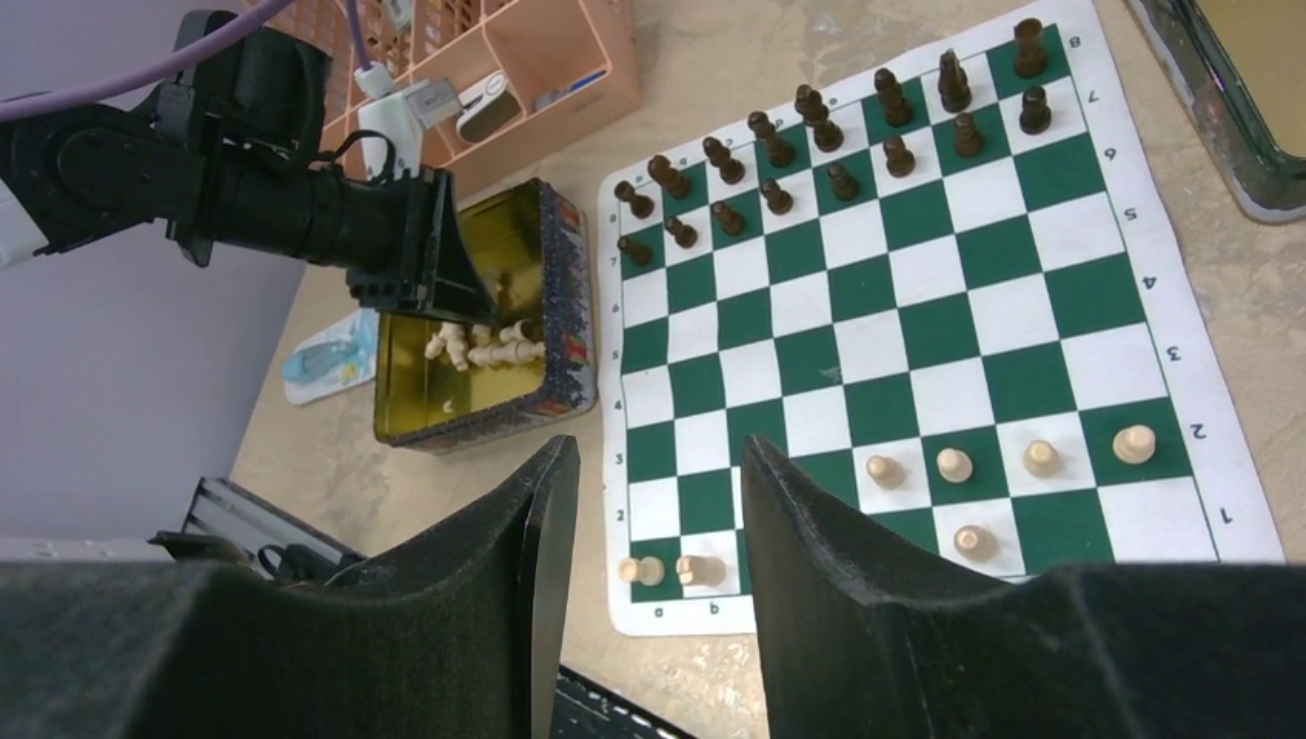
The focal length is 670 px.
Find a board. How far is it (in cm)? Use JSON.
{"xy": [937, 314], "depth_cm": 36.4}
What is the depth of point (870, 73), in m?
0.425
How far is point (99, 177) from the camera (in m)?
0.311
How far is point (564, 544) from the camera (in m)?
0.124
